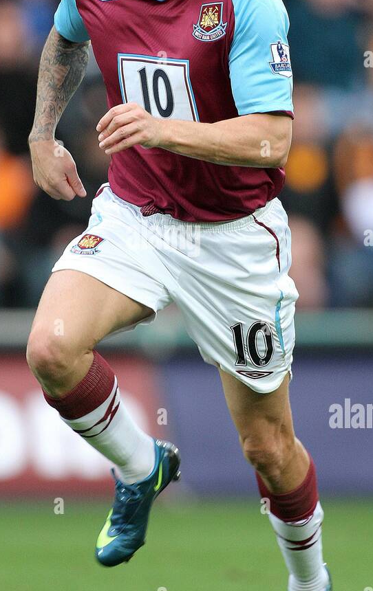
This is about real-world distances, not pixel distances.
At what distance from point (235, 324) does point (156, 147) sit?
0.78 m

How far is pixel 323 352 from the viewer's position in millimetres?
10455

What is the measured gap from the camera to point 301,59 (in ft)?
37.9

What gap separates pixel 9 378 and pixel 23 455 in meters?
0.55

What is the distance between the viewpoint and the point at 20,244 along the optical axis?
10.9 meters

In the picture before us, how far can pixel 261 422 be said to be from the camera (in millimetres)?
5491

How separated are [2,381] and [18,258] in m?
1.11

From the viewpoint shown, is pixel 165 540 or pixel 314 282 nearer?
pixel 165 540

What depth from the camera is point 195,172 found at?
213 inches

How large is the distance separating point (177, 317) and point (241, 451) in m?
1.05

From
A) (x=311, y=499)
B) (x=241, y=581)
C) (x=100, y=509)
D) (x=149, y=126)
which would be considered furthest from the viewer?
(x=100, y=509)

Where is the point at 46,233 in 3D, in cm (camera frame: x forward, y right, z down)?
(1081, -104, -46)

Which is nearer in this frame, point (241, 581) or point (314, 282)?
point (241, 581)

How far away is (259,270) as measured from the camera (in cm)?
545

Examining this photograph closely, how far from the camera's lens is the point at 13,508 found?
1004cm

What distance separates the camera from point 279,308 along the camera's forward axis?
5508 mm

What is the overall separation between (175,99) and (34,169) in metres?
0.77

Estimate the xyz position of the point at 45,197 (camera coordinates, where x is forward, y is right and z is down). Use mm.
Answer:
(10817, -1052, -730)

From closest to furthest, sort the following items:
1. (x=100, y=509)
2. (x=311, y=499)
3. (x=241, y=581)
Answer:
(x=311, y=499), (x=241, y=581), (x=100, y=509)

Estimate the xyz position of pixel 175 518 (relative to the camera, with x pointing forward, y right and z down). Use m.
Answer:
(9.81, -0.08, 1.50)

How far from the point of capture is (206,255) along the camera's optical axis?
5.41m

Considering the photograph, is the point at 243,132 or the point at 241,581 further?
the point at 241,581

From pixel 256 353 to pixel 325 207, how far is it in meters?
5.69
